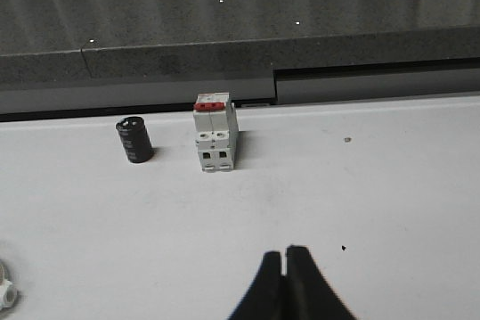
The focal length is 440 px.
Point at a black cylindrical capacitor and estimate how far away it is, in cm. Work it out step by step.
Position in the image: (131, 128)
Endpoints: (128, 118), (142, 161)
Size in the image = √((142 − 128)² + (161 − 118)²) = 45 px
True size ≈ 5.1 cm
Distance = focal length × true size ÷ size in the image = 440 × 5.1 ÷ 45 = 49.9 cm
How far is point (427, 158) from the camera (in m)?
0.476
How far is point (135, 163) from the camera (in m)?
0.506
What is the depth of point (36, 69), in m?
0.542
